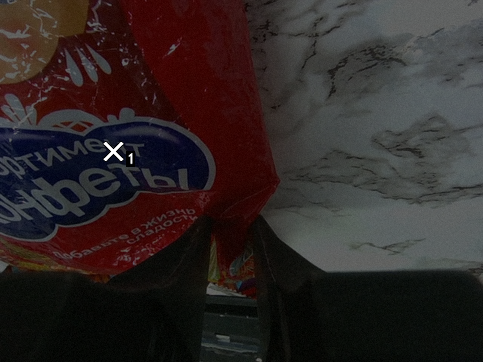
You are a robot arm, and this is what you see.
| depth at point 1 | 0.10 m |
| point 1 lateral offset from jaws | left: 0.04 m |
